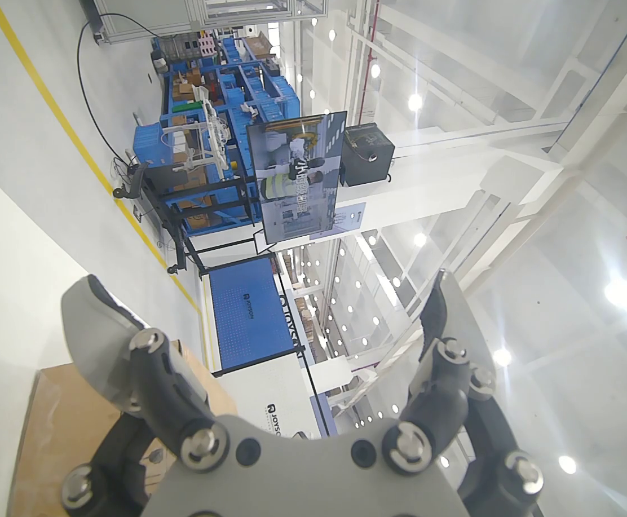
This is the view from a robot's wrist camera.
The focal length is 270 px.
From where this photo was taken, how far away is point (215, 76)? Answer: Approximately 13.5 feet.
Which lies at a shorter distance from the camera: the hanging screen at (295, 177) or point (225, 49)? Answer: It's the hanging screen at (295, 177).
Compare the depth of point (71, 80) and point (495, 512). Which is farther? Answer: Farther: point (71, 80)
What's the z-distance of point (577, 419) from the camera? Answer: Looks like 12.7 feet.
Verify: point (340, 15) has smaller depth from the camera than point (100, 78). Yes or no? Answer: No
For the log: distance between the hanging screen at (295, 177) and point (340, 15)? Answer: I get 16.3 feet.
